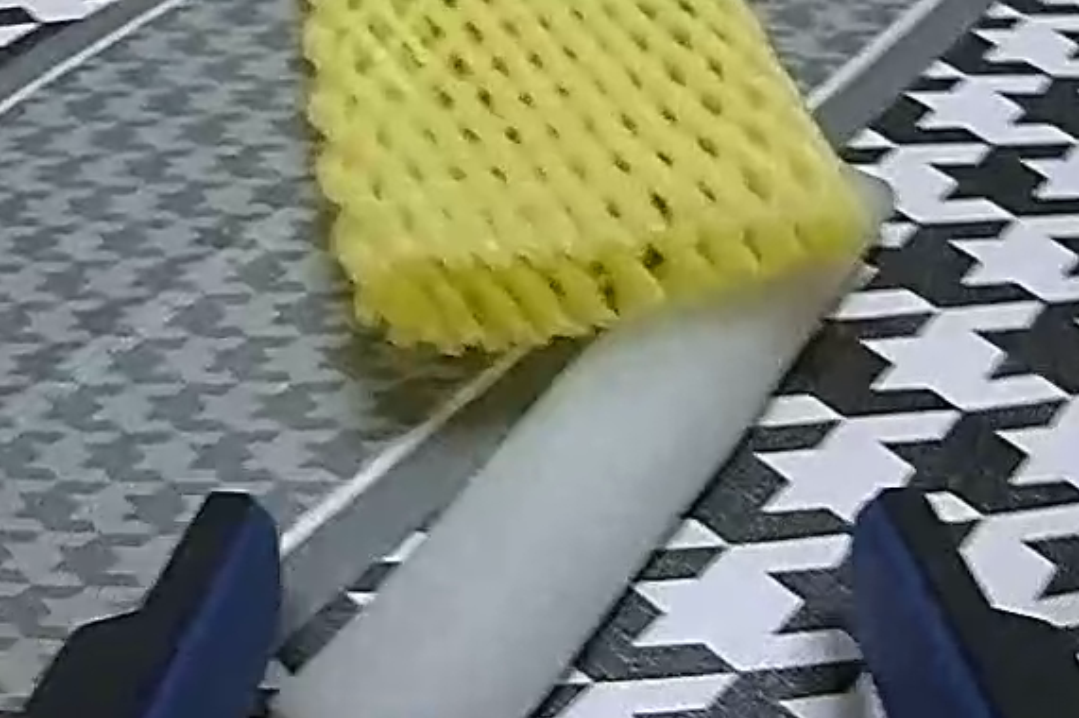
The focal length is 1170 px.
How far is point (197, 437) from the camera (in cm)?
14.9
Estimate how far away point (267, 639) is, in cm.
11.0
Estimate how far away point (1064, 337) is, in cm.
15.8
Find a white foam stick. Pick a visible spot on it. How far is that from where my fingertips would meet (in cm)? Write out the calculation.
Where the fingertips would meet: at (558, 511), depth ≈ 13.1 cm
White foam stick: at (441, 671), depth ≈ 11.6 cm
Ahead = object depth - fingertip depth = 11.6 - 13.1 = -1.5 cm
Right of the fingertips ≈ -1.2 cm
Down from the fingertips ≈ 1.4 cm
Distance = √(ahead² + right² + down²) = √((-1.5)² + (-1.2)² + 1.4²) = 2.4 cm
